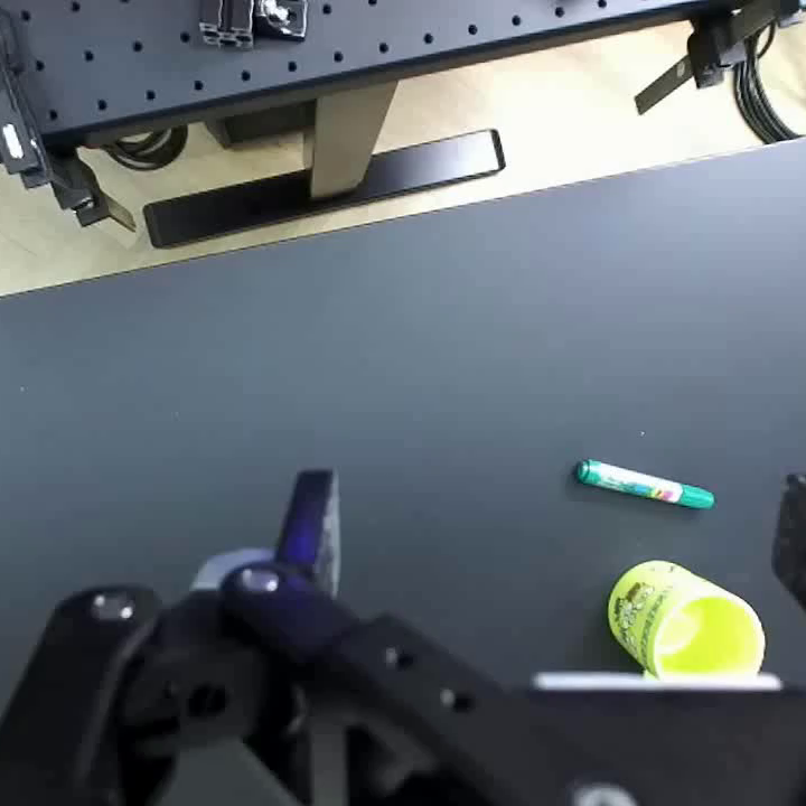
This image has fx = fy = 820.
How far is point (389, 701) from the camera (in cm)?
8.5
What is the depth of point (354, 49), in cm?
53.7
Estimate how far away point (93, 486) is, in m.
0.634
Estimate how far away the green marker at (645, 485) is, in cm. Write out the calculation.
Actual span ≈ 12.3 cm
Opposite edges: (575, 468), (713, 503)
Span in the image = √((713 - 575)² + (503 - 468)²) = 142 px
Depth = focal length · actual span / span in the image = 820 · 12.3 / 142 = 71.0 cm
